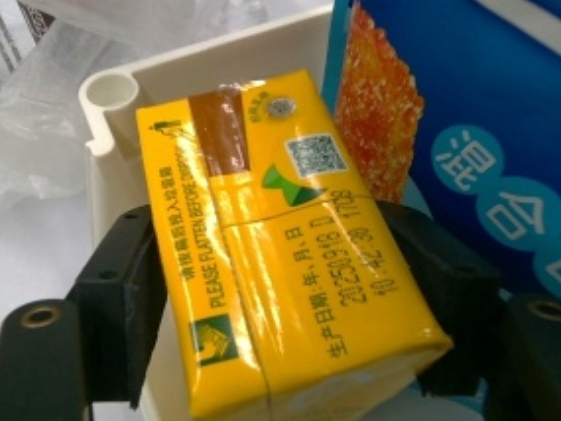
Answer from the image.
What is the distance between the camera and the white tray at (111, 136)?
12.1 cm
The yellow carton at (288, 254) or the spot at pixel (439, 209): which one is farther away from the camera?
the spot at pixel (439, 209)
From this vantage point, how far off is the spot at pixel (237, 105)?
8.9 cm
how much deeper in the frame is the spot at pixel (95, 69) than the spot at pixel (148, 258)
8.8 cm
